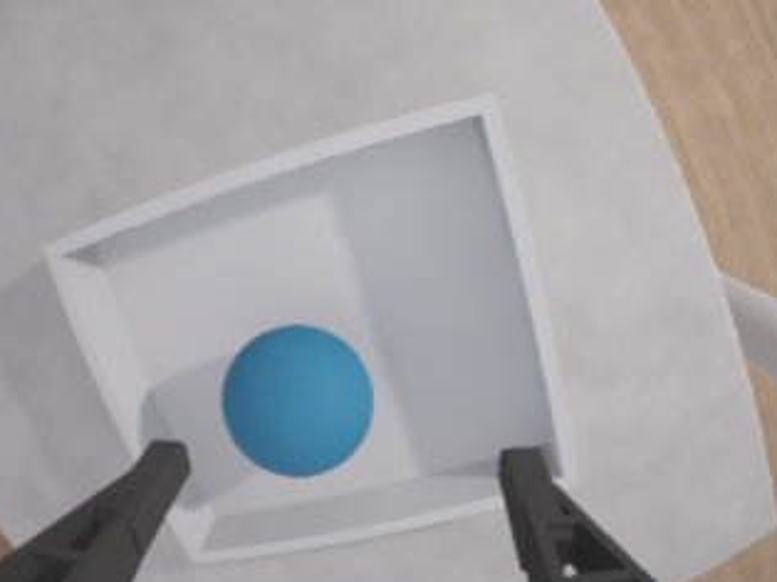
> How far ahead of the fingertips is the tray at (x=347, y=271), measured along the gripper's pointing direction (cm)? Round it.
15
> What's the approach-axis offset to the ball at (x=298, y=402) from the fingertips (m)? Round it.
0.09
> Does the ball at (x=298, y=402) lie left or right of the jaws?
left
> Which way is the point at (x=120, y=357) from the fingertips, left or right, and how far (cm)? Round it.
13 left
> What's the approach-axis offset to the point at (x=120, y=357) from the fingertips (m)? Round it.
0.13
